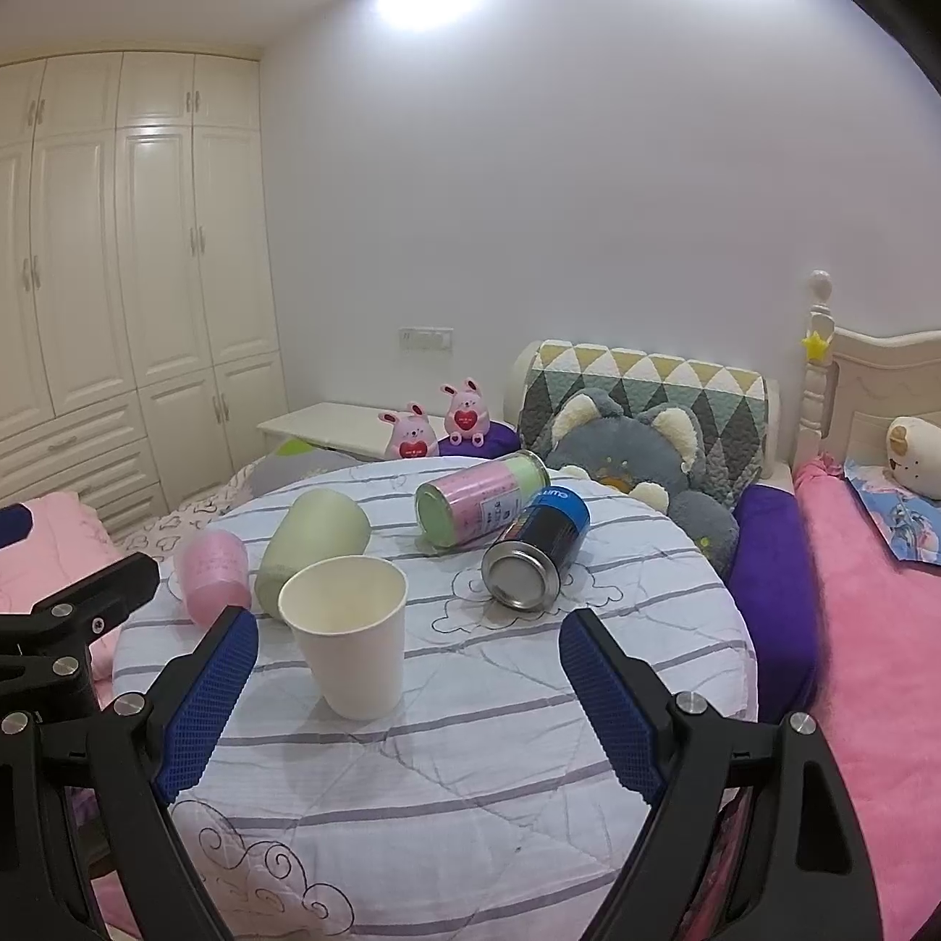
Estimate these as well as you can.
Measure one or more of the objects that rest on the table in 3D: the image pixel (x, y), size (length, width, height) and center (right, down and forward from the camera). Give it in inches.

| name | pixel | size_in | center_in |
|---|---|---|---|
| white paper cup | [345, 615] | [2.8, 2.7, 3.2] | [-2.6, 4.1, 9.7] |

